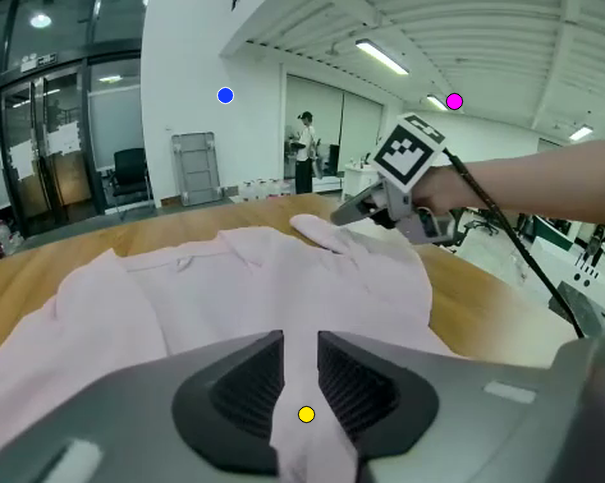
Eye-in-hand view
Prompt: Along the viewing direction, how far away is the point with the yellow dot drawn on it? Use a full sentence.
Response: The image puts the point with the yellow dot drawn on it at a depth of 114 mm.

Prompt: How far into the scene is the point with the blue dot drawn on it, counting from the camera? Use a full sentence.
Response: From where the picture was taken, the point with the blue dot drawn on it is about 2518 mm away.

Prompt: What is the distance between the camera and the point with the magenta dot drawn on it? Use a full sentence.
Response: From the viewpoint of this photo, the point with the magenta dot drawn on it is 3243 mm away.

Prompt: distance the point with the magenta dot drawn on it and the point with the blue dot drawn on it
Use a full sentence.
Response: The distance separating the point with the magenta dot drawn on it and the point with the blue dot drawn on it is roughly 4960 mm.

